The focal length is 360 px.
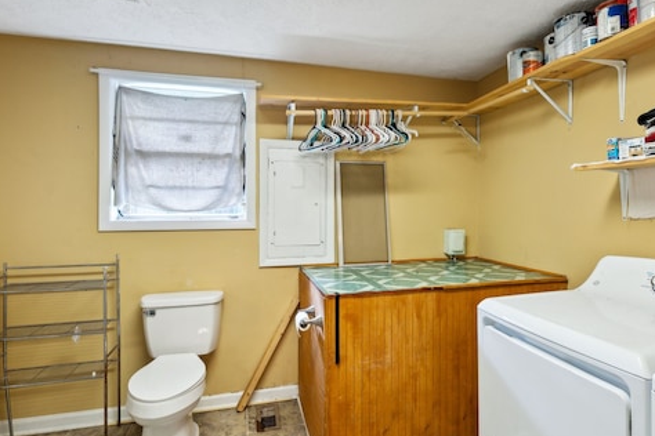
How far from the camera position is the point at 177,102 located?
96.4 inches

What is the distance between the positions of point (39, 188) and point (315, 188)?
165 centimetres

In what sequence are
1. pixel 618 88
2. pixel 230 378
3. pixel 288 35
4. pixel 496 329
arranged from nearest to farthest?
pixel 496 329 < pixel 618 88 < pixel 288 35 < pixel 230 378

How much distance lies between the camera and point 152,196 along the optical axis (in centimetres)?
243

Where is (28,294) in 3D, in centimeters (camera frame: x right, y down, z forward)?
(-174, 44, 226)

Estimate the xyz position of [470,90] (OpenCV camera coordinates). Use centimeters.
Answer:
(115, -103, 280)

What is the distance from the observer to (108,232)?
2.33 meters

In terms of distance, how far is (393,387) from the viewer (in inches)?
70.7

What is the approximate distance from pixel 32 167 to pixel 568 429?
286 cm

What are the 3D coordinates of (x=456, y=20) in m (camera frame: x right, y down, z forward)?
(0.69, -1.06, 1.86)

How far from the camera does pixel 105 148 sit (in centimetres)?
232

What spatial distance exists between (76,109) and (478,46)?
8.16 feet

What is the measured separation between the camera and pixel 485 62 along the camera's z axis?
240 cm

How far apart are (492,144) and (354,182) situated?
1.05 m

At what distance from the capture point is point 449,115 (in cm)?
254

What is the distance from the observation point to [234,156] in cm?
252

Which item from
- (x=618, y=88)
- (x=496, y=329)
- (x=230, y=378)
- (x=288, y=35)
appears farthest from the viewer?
(x=230, y=378)

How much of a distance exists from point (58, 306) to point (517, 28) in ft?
10.2

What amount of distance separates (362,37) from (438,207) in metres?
1.33

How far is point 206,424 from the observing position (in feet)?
7.55

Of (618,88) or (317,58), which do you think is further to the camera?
(317,58)

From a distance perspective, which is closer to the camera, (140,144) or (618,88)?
(618,88)

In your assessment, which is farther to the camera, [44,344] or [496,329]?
[44,344]
